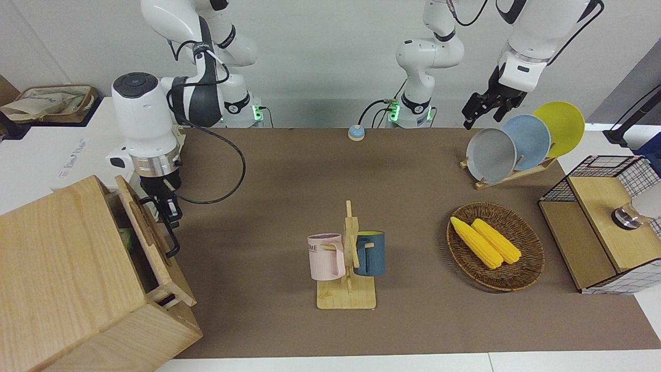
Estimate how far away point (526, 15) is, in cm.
57.1
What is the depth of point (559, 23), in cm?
54.1
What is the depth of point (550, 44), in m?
0.577
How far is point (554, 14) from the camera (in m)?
0.533
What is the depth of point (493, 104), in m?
0.719
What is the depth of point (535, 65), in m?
0.606
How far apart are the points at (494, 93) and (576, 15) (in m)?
0.188
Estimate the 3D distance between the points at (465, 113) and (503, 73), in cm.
14.2
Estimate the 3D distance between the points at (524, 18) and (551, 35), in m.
0.056
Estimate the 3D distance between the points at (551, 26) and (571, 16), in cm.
2.8
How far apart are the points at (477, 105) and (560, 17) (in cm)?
21.1
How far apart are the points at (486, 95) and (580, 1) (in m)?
0.227
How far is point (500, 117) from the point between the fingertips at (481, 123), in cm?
4.8
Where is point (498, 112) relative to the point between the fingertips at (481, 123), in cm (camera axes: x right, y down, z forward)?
4.0, -2.7, -0.6
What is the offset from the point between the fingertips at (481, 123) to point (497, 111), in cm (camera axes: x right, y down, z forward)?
3.9, -3.0, -0.5
